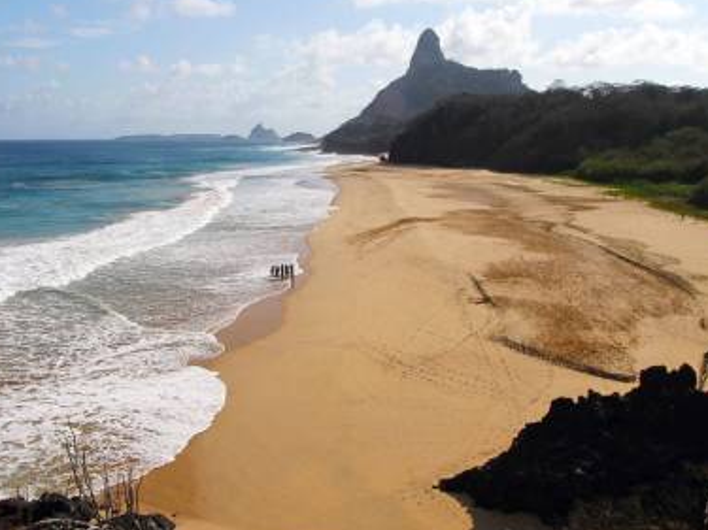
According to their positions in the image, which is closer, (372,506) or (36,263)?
(372,506)

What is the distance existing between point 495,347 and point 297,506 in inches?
237

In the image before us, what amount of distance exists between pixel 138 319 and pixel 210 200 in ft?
88.0

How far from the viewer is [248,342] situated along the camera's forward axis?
45.4 feet

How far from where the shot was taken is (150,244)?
2481 cm

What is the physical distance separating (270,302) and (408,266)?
4.82 m

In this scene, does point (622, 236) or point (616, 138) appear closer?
point (622, 236)

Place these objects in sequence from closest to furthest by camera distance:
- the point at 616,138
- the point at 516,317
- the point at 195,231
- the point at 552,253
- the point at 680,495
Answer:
the point at 680,495, the point at 516,317, the point at 552,253, the point at 195,231, the point at 616,138

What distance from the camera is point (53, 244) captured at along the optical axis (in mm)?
25068

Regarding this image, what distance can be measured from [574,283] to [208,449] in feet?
36.4

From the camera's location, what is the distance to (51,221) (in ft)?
105

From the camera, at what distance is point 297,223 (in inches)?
1218

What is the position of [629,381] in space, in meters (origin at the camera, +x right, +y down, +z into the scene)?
(4.43, 1.85, 11.51)

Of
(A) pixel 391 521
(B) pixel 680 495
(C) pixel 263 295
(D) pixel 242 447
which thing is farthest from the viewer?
(C) pixel 263 295

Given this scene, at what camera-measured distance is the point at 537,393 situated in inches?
432

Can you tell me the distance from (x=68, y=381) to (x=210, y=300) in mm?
5690

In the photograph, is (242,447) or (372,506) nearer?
(372,506)

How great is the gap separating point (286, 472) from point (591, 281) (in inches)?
446

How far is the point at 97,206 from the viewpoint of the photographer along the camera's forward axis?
38991 millimetres

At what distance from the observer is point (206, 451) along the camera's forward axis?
9.36 metres

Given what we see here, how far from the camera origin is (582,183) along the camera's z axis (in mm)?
47373

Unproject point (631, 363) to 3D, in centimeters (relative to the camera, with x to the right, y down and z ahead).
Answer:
(477, 165, 1228)

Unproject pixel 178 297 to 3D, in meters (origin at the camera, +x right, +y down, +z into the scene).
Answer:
(-4.42, 0.77, 17.20)
